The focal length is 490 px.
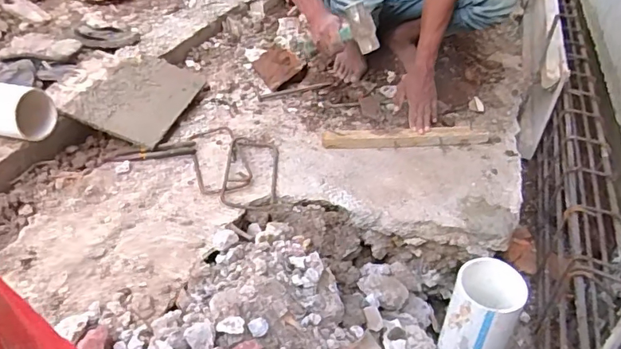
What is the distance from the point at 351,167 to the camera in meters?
1.155

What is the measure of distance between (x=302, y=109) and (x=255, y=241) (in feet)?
1.691

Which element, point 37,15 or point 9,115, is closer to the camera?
point 9,115

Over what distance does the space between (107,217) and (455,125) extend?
0.874 m

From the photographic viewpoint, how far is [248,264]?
897 mm

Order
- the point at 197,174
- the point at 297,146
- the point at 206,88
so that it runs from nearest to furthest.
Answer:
1. the point at 197,174
2. the point at 297,146
3. the point at 206,88

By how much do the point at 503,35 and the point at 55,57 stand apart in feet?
5.104

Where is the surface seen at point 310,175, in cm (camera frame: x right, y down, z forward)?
(0.1, 0.3, 112.5)

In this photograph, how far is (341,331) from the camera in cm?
88.5

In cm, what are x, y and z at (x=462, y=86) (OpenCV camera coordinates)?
(45.2, -26.2, 147.0)

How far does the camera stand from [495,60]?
166.0 cm

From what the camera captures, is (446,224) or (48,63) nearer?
(446,224)

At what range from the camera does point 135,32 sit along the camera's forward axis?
1.533 meters

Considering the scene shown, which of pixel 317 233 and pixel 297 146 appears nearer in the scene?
pixel 317 233

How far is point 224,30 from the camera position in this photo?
5.561 feet

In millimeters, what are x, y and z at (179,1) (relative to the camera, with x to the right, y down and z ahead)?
(-485, -641, 1828)

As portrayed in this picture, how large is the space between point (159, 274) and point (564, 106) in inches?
45.23

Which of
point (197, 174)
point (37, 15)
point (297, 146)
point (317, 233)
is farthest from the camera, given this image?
point (37, 15)

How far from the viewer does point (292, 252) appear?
3.161 ft

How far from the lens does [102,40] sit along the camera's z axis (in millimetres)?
1485

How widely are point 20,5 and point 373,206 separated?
137.9 cm

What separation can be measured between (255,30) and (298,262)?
1.081 m

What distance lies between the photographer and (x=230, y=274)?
2.881 ft
